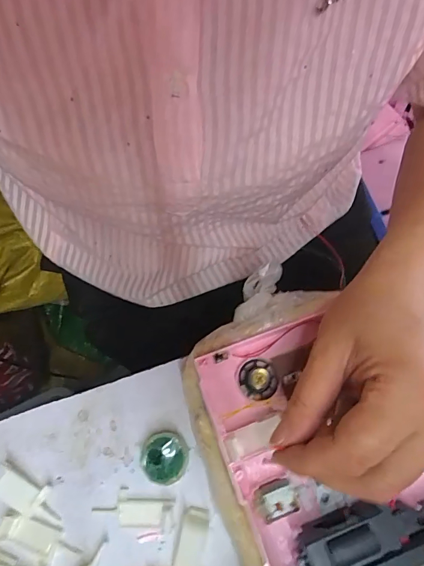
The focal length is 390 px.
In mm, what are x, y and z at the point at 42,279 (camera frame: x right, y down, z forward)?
(-247, -6, 571)

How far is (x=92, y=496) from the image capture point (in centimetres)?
28.4

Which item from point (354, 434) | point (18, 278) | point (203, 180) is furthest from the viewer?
point (18, 278)

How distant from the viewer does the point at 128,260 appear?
37.2cm

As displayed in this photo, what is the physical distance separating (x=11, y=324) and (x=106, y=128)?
2.044 feet

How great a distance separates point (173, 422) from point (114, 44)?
9.80 inches

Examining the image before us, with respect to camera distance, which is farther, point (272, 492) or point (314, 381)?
point (272, 492)

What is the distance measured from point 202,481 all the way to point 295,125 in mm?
254

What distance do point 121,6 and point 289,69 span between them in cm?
9.1

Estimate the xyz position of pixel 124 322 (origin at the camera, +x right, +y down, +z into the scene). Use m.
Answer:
(-0.109, 0.049, 0.487)

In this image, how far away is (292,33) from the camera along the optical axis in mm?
200

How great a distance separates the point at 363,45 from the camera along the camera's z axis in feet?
0.709

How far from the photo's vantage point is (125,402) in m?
0.305

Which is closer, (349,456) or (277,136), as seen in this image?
(349,456)

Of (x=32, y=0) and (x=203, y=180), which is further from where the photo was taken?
(x=203, y=180)

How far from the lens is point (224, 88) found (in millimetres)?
216

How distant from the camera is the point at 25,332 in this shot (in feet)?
2.511

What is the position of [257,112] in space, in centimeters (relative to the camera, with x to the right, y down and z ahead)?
(2.7, -9.8, 22.6)

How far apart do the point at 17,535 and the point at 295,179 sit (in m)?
0.318

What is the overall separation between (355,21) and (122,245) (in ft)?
0.817

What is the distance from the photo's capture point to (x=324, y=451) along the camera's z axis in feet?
0.579

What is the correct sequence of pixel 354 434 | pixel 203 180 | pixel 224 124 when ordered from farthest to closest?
pixel 203 180 > pixel 224 124 > pixel 354 434

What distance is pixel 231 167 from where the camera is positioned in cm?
25.1
